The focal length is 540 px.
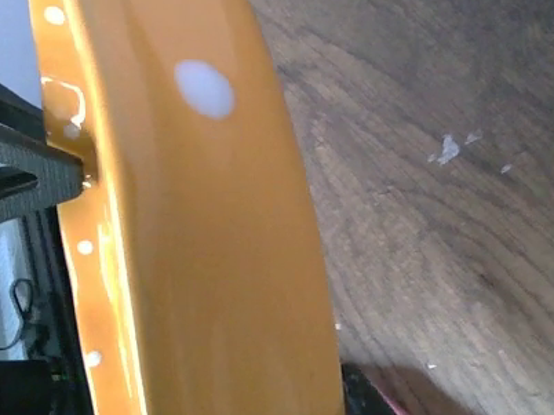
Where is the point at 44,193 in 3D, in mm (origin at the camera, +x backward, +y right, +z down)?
(-199, -88, -5)

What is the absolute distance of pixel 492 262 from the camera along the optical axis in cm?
25.9

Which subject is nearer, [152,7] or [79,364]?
[152,7]

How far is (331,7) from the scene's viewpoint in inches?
14.25

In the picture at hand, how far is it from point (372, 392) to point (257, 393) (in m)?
0.029

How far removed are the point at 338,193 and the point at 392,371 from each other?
10.7 cm

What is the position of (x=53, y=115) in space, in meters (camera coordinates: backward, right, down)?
(-0.194, -0.082, -0.034)

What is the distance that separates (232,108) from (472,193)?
0.234 m

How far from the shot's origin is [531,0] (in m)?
0.270

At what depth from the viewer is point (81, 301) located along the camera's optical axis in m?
0.201

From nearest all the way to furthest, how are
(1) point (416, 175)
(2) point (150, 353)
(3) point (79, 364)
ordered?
(2) point (150, 353), (1) point (416, 175), (3) point (79, 364)

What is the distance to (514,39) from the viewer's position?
0.272m

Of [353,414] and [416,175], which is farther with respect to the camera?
[416,175]

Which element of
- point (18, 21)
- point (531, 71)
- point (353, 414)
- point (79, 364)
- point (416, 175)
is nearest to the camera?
point (353, 414)

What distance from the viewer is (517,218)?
0.255m

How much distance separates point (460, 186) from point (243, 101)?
23.4 centimetres

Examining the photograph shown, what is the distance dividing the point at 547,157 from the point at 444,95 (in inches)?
2.59

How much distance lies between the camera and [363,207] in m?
0.315

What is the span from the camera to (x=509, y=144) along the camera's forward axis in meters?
0.264

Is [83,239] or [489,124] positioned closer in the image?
[83,239]

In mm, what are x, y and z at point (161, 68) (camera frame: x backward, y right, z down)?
(-58, -13, -15)

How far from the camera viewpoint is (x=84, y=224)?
20.5 cm

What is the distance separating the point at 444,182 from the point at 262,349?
24.4 cm
